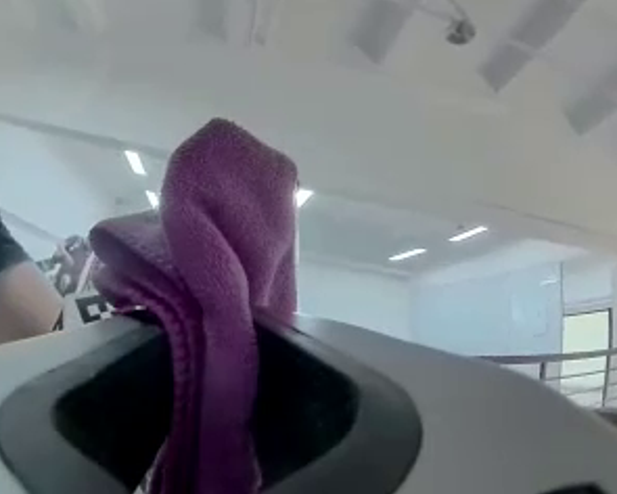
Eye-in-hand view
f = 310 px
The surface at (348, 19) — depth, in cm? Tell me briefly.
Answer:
The camera is separated from the surface at (348, 19) by 241.2 cm.
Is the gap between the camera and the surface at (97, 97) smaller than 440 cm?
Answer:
Yes
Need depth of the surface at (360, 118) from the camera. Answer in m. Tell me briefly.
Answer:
From the viewpoint of this photo, the surface at (360, 118) is 2.875 m away.
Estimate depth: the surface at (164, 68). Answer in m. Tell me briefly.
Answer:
From the viewpoint of this photo, the surface at (164, 68) is 2.397 m away.
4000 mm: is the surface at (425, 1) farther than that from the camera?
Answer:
No
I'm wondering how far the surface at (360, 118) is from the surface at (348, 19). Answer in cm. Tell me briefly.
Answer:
The Euclidean distance from the surface at (348, 19) to the surface at (360, 118) measures 92.1 cm.
